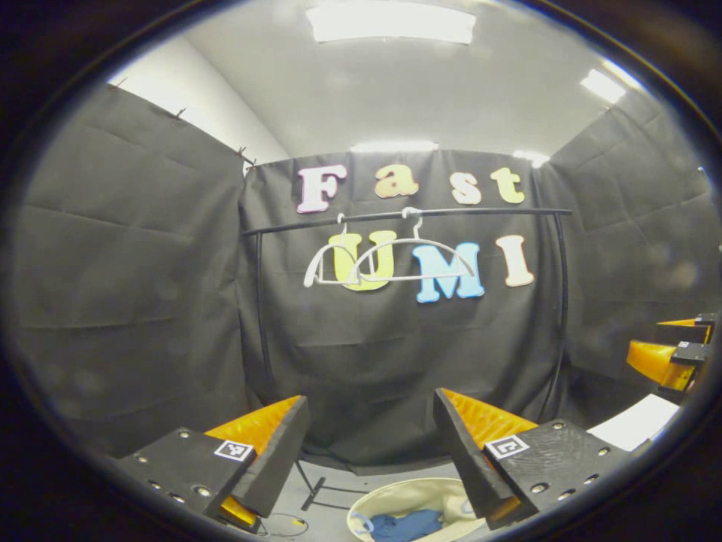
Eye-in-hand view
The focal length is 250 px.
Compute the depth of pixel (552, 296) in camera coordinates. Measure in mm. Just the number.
843
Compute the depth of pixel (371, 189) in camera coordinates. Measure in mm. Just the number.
1224
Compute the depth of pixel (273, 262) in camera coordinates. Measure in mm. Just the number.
1146
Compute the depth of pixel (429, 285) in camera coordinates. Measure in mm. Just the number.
1033
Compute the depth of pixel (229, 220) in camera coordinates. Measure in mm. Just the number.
1194
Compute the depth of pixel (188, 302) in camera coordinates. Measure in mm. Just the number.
883
